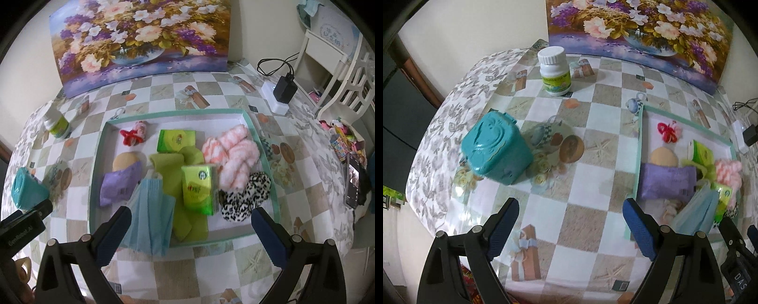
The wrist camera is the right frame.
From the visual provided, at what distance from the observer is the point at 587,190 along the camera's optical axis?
0.709ft

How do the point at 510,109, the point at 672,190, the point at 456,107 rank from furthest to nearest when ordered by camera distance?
the point at 456,107 > the point at 510,109 > the point at 672,190

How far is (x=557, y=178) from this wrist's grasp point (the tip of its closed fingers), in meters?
0.099

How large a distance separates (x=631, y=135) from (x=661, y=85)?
20.7cm

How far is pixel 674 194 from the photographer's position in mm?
157

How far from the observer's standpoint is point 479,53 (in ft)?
1.527

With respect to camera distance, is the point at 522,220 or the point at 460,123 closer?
the point at 522,220

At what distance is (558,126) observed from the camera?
0.860 feet

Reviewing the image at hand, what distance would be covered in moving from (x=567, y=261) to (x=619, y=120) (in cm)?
26.0

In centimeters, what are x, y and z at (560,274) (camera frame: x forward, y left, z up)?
(16.6, 1.3, -17.1)

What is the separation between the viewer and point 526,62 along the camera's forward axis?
0.355 m

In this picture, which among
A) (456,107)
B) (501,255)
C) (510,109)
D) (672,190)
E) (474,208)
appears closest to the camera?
(672,190)

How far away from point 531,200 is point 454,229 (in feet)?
0.644

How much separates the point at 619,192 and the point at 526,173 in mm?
154

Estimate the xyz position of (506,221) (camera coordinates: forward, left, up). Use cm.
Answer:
(8.5, 4.3, -4.2)

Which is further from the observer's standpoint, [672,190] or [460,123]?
[460,123]

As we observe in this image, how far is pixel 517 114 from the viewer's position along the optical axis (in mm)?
284

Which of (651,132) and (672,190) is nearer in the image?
(672,190)

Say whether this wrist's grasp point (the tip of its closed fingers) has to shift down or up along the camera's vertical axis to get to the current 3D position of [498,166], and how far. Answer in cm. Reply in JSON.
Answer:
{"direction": "up", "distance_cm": 2.7}

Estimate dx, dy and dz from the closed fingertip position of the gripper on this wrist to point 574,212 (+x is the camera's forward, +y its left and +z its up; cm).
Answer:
(7.5, -0.7, -4.2)

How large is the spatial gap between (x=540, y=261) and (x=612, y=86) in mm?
378

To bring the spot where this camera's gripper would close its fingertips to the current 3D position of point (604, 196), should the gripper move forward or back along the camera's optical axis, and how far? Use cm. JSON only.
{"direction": "forward", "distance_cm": 8.0}

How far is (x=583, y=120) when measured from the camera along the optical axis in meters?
0.262

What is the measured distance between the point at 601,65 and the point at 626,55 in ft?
0.308

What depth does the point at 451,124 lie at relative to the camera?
0.306 meters

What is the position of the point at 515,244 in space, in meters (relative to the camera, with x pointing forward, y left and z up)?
(0.190, 0.086, -0.134)

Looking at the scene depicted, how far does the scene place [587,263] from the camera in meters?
0.171
